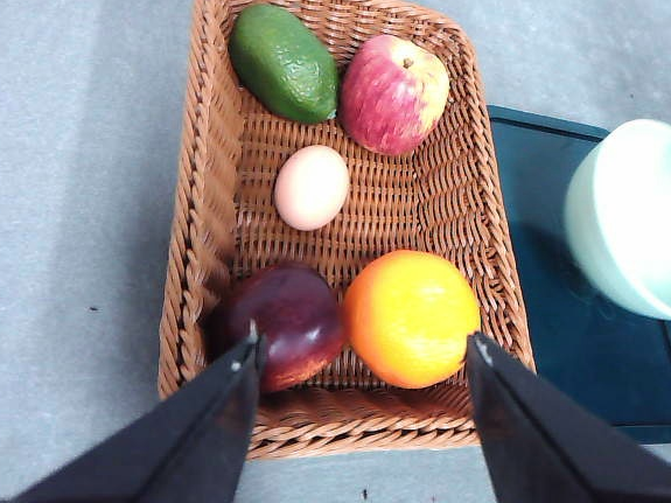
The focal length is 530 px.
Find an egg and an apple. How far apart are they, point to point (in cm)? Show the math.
Egg: pixel (312, 187), depth ≈ 31.2 cm
Apple: pixel (395, 85), depth ≈ 32.7 cm
Offset across the image ≈ 8.1 cm
Depth offset = 32.7 − 31.2 = 1.5 cm
Distance = √(offset across the image² + depth offset²) = √(8.1² + 1.5²) = 8.2 cm
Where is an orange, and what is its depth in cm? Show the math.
Pixel: (410, 305)
Opposite edges: (364, 269), (460, 365)
Size in the image = √((460 − 364)² + (365 − 269)²) = 136 px
Real size ≈ 7.3 cm
Depth = focal length × real size ÷ size in the image = 530 × 7.3 ÷ 136 = 28.4 cm
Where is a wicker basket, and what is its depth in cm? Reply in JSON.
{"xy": [433, 198], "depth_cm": 37.3}
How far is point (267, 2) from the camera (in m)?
0.36
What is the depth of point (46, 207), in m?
0.30
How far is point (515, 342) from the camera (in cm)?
30.5
